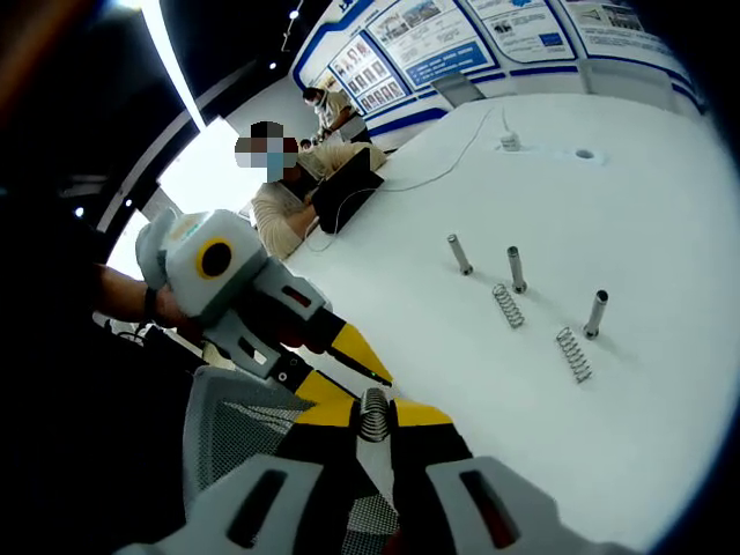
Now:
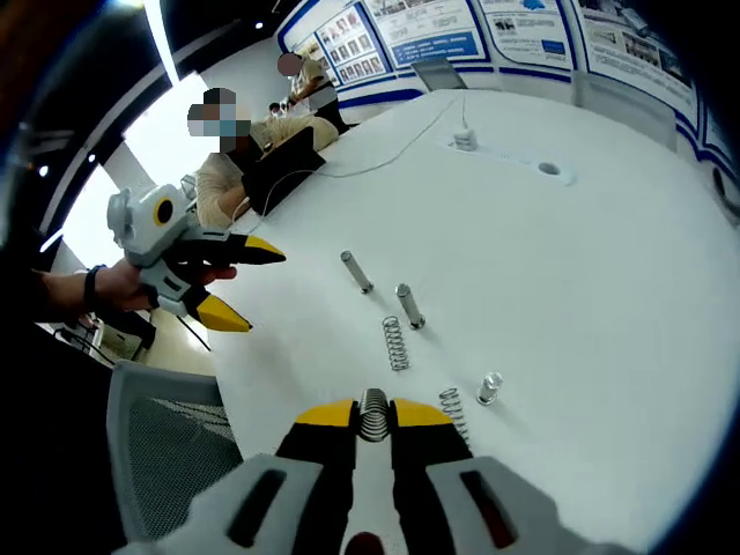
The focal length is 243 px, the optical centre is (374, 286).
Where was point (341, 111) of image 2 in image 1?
[373, 139]
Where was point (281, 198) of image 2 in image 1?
[349, 216]
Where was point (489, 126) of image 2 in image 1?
[524, 128]
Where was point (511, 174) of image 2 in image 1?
[557, 163]
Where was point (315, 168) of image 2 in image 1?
[376, 186]
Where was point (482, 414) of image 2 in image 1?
[592, 347]
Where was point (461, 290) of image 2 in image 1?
[548, 257]
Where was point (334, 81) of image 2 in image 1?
[359, 111]
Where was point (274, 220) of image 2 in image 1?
[348, 235]
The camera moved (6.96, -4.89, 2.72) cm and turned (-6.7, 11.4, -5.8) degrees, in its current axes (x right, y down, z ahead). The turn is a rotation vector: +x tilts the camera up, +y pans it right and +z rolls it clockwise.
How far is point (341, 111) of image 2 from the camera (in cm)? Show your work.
Same point in image 1: (373, 139)
Lens distortion: too large to triangulate
Estimated depth ≈ 306.5 cm
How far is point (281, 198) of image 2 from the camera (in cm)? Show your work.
Same point in image 1: (349, 216)
Lens distortion: too large to triangulate
Estimated depth ≈ 54.1 cm
